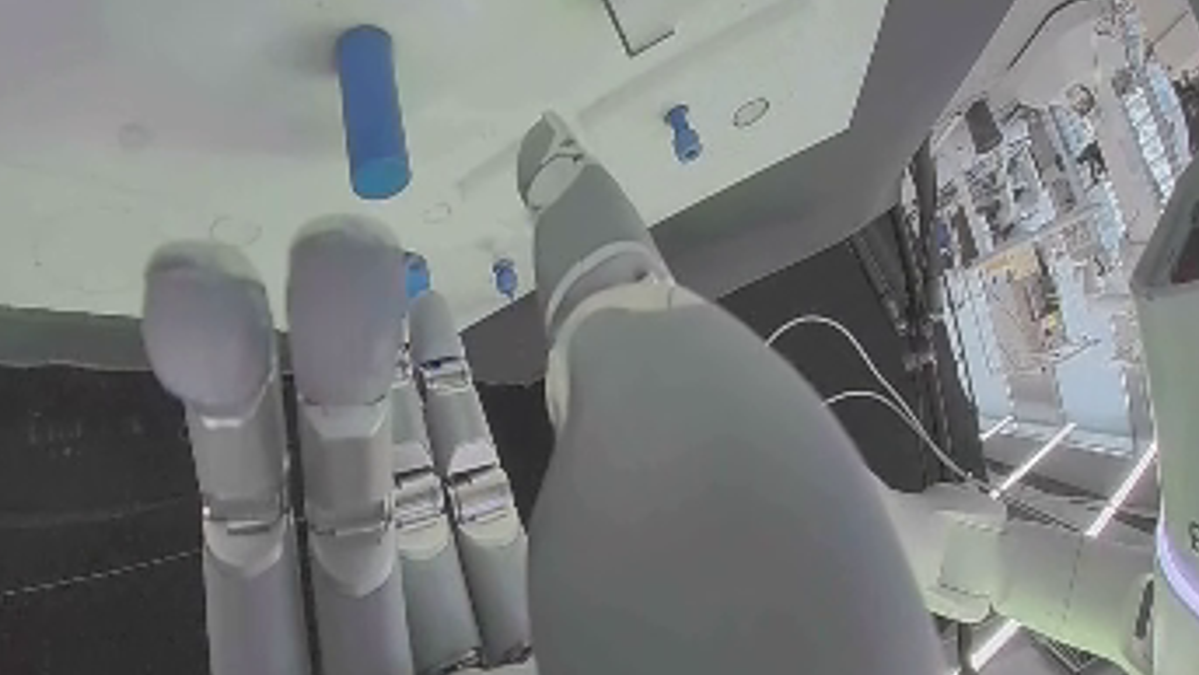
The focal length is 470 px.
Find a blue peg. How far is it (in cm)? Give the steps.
Pixel: (375, 113)
Edges: (361, 25), (383, 199)
Apparent size = √((383 - 361)² + (199 - 25)²) = 175 px
Real size ≈ 4.4 cm
Distance = focal length · real size / apparent size = 470 · 4.4 / 175 = 11.8 cm
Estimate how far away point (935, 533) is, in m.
0.379
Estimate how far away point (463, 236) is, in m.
0.263
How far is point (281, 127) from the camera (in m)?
0.139
